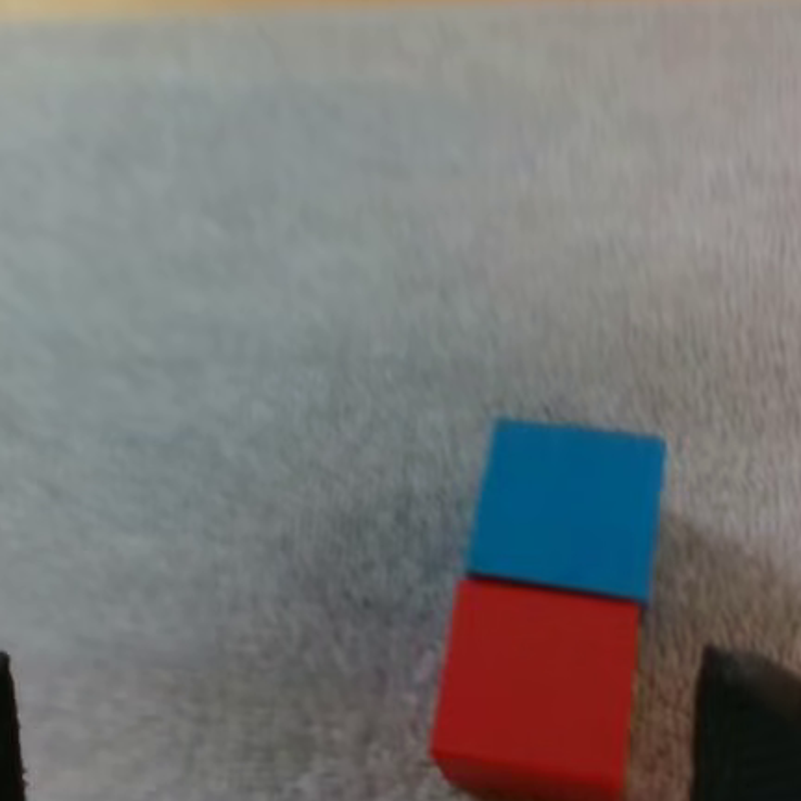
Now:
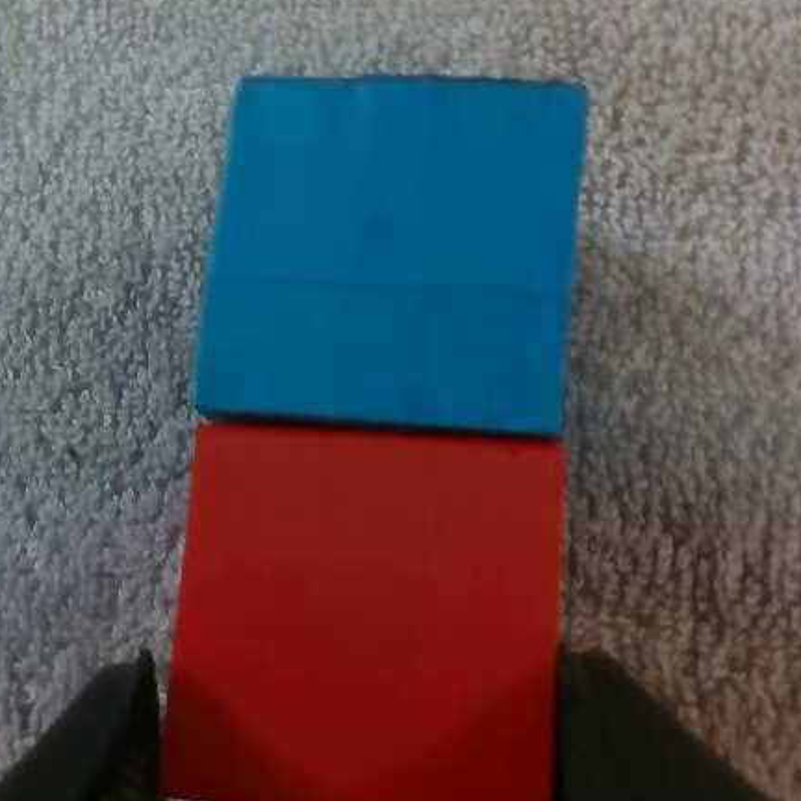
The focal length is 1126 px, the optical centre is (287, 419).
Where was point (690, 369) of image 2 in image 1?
[718, 581]
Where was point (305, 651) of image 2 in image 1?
[515, 682]
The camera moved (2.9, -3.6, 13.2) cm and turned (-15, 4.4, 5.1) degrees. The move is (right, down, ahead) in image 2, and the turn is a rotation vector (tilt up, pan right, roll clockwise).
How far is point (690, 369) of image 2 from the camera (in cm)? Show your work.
In image 1: (718, 581)
Lens distortion: small
Corrected for the turn = (718, 581) rotated by (15, -4.4, -5.1) degrees = (621, 250)
Parallax in y = 250 - 369 = -119 px
Pixels from centre = 250 - 419 = -169 px
Depth = (focal length × move down - pixels from centre × move ahead) / parallax = (1126 × (-3.6) - (-169) × 13.2) / (-119) = (-4053.6 - (-2230.8)) / (-119) = -1822.8 / (-119) = 15.3 cm
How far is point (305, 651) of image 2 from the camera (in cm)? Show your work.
In image 1: (515, 682)
Lens distortion: small
Corrected for the turn = (515, 682) rotated by (15, -4.4, -5.1) degrees = (430, 365)
Parallax in y = 365 - 651 = -286 px
Pixels from centre = 365 - 419 = -54 px
Depth = (focal length × move down - pixels from centre × move ahead) / parallax = (1126 × (-3.6) - (-54) × 13.2) / (-286) = (-4053.6 - (-712.8)) / (-286) = -3340.8 / (-286) = 11.7 cm
